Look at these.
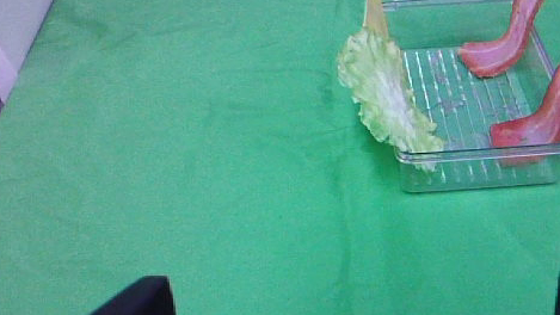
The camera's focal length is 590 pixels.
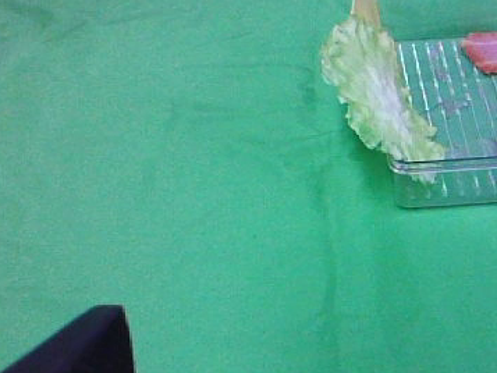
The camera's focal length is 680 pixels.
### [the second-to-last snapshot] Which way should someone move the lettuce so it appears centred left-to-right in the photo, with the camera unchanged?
left

